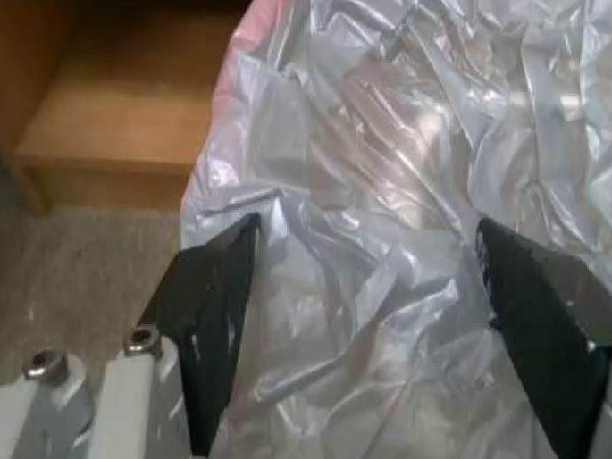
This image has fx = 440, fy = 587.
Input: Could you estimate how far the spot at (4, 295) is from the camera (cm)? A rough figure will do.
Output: 43
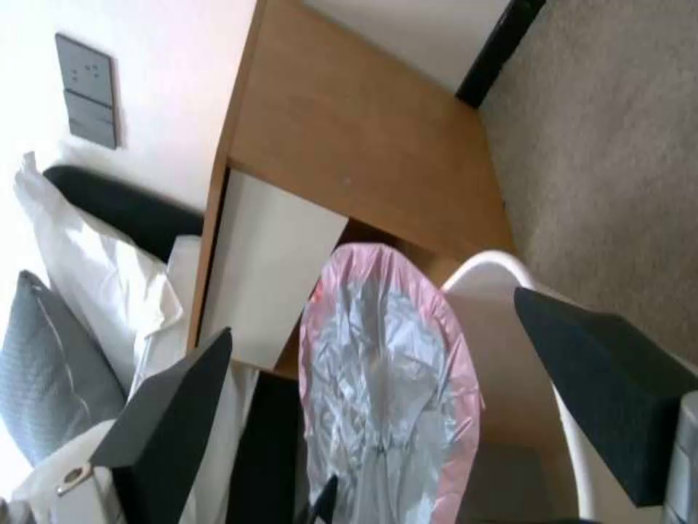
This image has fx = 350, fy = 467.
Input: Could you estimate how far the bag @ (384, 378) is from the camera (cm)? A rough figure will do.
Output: 27
